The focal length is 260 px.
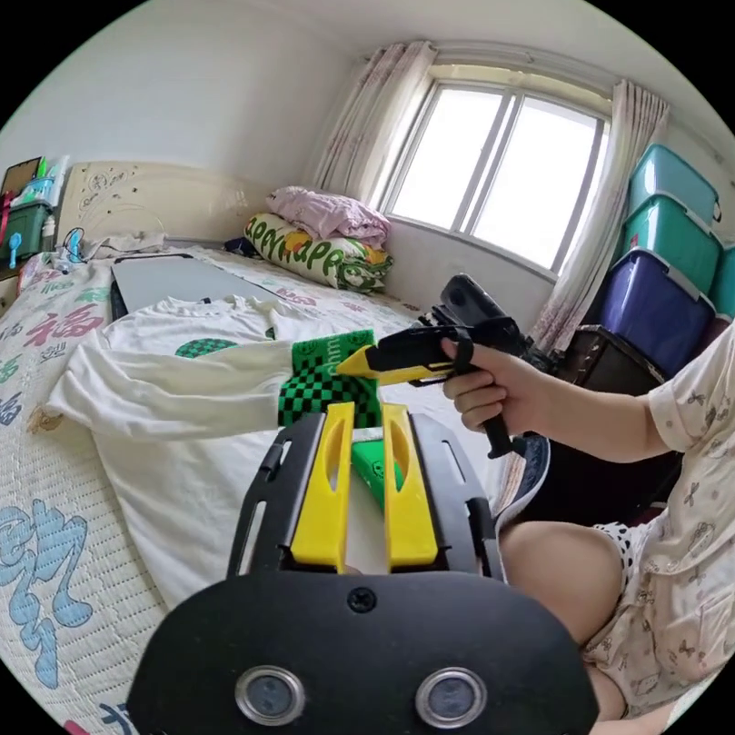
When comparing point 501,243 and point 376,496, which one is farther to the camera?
point 501,243

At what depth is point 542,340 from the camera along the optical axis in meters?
1.250

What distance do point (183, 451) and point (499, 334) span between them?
0.349m

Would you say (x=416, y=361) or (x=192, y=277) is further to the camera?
(x=192, y=277)

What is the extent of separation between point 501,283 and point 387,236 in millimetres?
932

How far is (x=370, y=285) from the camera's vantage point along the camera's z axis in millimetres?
1812

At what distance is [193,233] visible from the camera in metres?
1.674

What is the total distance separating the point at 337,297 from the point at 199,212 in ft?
5.153

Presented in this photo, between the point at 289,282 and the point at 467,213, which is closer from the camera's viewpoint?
the point at 289,282

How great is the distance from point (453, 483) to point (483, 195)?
229.0 centimetres

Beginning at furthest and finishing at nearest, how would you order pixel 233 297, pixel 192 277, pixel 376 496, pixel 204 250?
pixel 204 250, pixel 192 277, pixel 233 297, pixel 376 496

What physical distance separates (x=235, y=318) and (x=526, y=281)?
1.656 meters

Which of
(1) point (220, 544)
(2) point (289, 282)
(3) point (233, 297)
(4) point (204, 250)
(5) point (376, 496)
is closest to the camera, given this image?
(1) point (220, 544)

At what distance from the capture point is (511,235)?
1628 mm

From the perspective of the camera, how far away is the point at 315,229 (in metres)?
1.513

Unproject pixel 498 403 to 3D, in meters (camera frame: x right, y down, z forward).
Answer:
(0.120, 0.031, 0.215)

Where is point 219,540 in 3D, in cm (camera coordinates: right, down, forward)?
(-13.2, 14.7, 16.7)

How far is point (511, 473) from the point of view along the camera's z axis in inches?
14.81

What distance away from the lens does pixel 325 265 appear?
1.479 meters

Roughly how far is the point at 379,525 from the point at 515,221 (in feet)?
7.128

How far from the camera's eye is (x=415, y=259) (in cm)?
182.2

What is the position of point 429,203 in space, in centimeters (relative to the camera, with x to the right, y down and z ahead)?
(52.8, -144.4, 195.7)

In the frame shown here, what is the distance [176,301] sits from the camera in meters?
0.545
